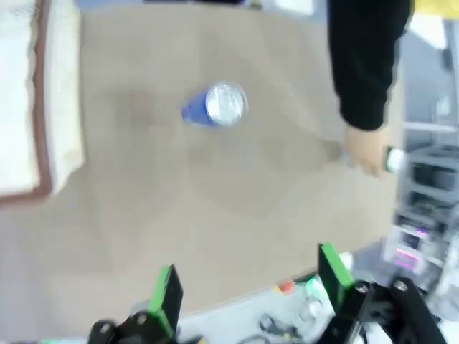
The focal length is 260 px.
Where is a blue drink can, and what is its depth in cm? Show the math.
Location: (219, 107)
Opposite edges: (214, 84), (214, 125)
Apparent size = 125 - 84 = 41 px
Real size ~ 4.8 cm
Distance from the camera = focal length * real size / apparent size = 260 * 4.8 / 41 = 30.4 cm
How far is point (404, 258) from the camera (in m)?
2.20
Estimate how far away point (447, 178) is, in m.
1.86
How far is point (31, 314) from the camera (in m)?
0.34
